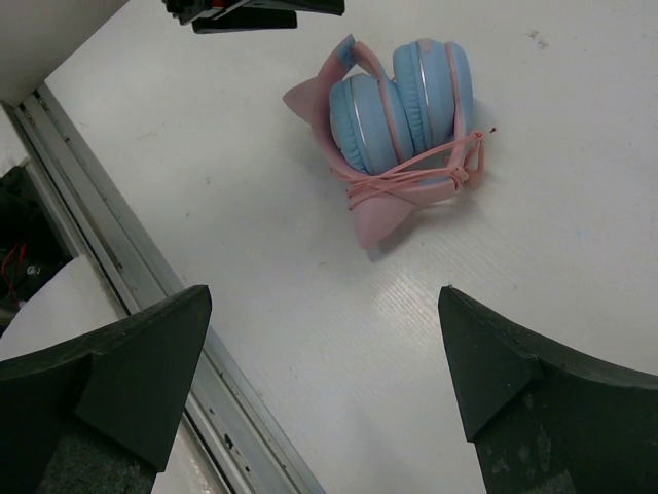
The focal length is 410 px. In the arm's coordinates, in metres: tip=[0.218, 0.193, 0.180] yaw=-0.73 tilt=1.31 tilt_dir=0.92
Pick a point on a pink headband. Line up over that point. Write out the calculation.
Pink headband: pixel (382, 200)
Going straight down, the gripper lands at: (402, 360)
Error right in the picture ≈ 0.000 m
Error up in the picture ≈ 0.108 m
Picture right, in the arm's axes = (cos(yaw), sin(yaw)) = (cos(-0.73), sin(-0.73)) = (0.745, -0.667)
Picture up, in the arm's axes = (-sin(yaw), cos(yaw)) = (0.667, 0.745)
Move = error right * picture right + error up * picture up = 0.000 * (0.745, -0.667) + 0.108 * (0.667, 0.745) = (0.072, 0.080) m
Target = tip + move = (0.218, 0.193) + (0.072, 0.080) = (0.290, 0.273) m
Length of the move = sqrt(0.072^2 + 0.080^2) = 0.108 m
Lined up before moving (within 0.02 m)? 0.108 >= 0.02, so no
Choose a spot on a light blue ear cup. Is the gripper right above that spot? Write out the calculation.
Light blue ear cup: pixel (424, 79)
Going straight down, the gripper lands at: (402, 360)
Error right in the picture ≈ 0.042 m
Error up in the picture ≈ 0.180 m
Picture right, in the arm's axes = (cos(yaw), sin(yaw)) = (cos(-0.73), sin(-0.73)) = (0.745, -0.667)
Picture up, in the arm's axes = (-sin(yaw), cos(yaw)) = (0.667, 0.745)
Move = error right * picture right + error up * picture up = 0.042 * (0.745, -0.667) + 0.180 * (0.667, 0.745) = (0.151, 0.106) m
Target = tip + move = (0.218, 0.193) + (0.151, 0.106) = (0.369, 0.299) m
Length of the move = sqrt(0.151^2 + 0.106^2) = 0.184 m
Lined up (within 0.02 m)? 0.184 >= 0.02, so no
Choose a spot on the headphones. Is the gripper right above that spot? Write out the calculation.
Headphones: pixel (385, 128)
Going straight down, the gripper lands at: (402, 360)
Error right in the picture ≈ 0.010 m, after correcting for the viewing angle (in raw pixels, the point is left of the landing spot)
Error up in the picture ≈ 0.152 m
Picture right, in the arm's axes = (cos(yaw), sin(yaw)) = (cos(-0.73), sin(-0.73)) = (0.745, -0.667)
Picture up, in the arm's axes = (-sin(yaw), cos(yaw)) = (0.667, 0.745)
Move = error right * picture right + error up * picture up = 0.010 * (0.745, -0.667) + 0.152 * (0.667, 0.745) = (0.109, 0.107) m
Target = tip + move = (0.218, 0.193) + (0.109, 0.107) = (0.327, 0.300) m
Length of the move = sqrt(0.109^2 + 0.107^2) = 0.153 m
Lined up (within 0.02 m)? 0.153 >= 0.02, so no
